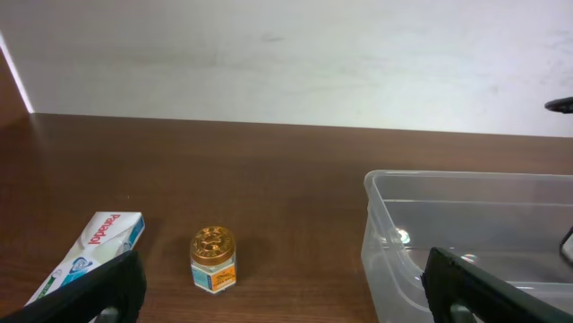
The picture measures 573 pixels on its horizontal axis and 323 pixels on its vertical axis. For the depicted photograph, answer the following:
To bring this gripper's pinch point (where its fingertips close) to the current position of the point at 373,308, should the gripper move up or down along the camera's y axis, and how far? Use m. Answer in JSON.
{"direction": "down", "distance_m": 0.101}

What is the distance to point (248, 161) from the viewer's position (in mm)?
486

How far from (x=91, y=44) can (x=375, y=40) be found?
1.803 ft

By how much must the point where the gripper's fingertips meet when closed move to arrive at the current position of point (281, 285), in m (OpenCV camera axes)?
(-0.006, 0.087, 0.188)

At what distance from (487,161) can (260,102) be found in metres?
0.448

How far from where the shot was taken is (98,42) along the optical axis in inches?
22.05

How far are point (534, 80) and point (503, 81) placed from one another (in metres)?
0.060

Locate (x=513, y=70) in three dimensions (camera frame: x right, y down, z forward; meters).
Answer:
(0.445, -0.181, 0.568)

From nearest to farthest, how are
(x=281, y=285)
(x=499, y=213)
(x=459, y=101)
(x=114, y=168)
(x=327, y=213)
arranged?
1. (x=281, y=285)
2. (x=499, y=213)
3. (x=327, y=213)
4. (x=114, y=168)
5. (x=459, y=101)

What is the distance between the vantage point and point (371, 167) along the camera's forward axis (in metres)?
0.489

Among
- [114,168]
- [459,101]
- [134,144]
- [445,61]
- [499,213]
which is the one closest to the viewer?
[499,213]

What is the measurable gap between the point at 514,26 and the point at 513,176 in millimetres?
406

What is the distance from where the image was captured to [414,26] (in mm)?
534

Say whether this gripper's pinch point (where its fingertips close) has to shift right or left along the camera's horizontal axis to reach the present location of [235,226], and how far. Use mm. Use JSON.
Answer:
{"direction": "left", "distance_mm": 63}

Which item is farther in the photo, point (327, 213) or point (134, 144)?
point (134, 144)

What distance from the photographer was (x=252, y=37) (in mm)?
550

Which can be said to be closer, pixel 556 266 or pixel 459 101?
pixel 556 266

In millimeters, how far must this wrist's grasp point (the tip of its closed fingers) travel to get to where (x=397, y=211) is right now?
233

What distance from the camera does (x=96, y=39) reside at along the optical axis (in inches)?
21.98

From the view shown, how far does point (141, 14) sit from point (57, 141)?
0.277 metres

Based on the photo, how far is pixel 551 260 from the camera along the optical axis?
1.065ft

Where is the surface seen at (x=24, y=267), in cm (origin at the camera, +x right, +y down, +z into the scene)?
(-26.3, 10.5, 28.7)

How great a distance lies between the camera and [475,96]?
1.957 feet

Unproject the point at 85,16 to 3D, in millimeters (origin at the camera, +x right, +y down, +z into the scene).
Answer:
(-381, -273, 539)

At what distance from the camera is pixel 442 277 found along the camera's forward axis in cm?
8.5

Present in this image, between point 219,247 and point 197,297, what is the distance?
5.6 cm
